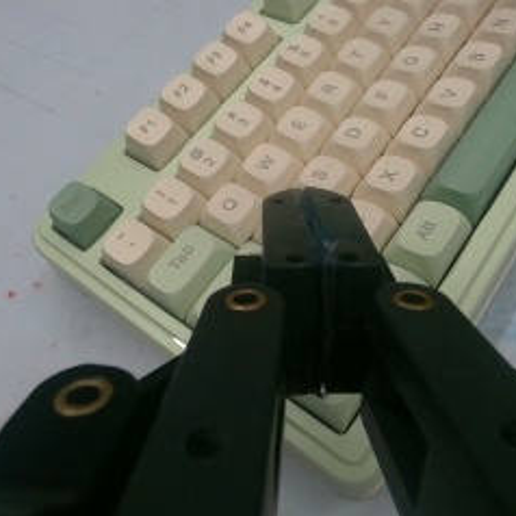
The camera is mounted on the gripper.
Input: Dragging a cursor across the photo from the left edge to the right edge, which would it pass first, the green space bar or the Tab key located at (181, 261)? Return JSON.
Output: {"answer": "the Tab key"}
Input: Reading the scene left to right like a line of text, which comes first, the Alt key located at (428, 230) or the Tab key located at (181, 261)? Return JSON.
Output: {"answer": "the Tab key"}
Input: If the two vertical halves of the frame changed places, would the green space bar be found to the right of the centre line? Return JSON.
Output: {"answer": "no"}
